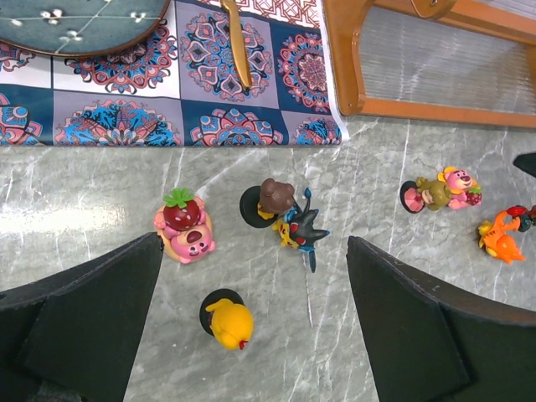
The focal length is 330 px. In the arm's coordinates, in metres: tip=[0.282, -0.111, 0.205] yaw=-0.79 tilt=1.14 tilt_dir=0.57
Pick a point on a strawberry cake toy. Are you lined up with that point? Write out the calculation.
Strawberry cake toy: pixel (182, 224)
Spot straight below the gripper: (186, 257)
Offset right in the image: about -0.008 m
Offset up in the image: about 0.028 m
Image right, in the arm's axes = (cos(yaw), sin(yaw)) = (cos(-0.79), sin(-0.79)) = (0.704, -0.710)
Image up, in the arm's axes = (-sin(yaw), cos(yaw)) = (0.710, 0.704)
Move = offset right * image right + offset up * image up = -0.008 * (0.704, -0.710) + 0.028 * (0.710, 0.704) = (0.014, 0.025) m
New position = tip + move = (0.282, -0.111) + (0.014, 0.025) = (0.296, -0.086) m
Length of the move = sqrt(0.014^2 + 0.025^2) = 0.029 m
Lined up (within 0.02 m)? 0.029 >= 0.02, so no
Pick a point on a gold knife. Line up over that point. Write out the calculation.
Gold knife: pixel (239, 42)
Spot straight below the gripper: (186, 257)
Offset right in the image: about 0.047 m
Offset up in the image: about 0.251 m
Image right, in the arm's axes = (cos(yaw), sin(yaw)) = (cos(-0.79), sin(-0.79)) = (0.704, -0.710)
Image up, in the arm's axes = (-sin(yaw), cos(yaw)) = (0.710, 0.704)
Move = offset right * image right + offset up * image up = 0.047 * (0.704, -0.710) + 0.251 * (0.710, 0.704) = (0.211, 0.143) m
New position = tip + move = (0.282, -0.111) + (0.211, 0.143) = (0.493, 0.032) m
Length of the move = sqrt(0.211^2 + 0.143^2) = 0.255 m
Lined up before moving (within 0.02 m)? 0.255 >= 0.02, so no
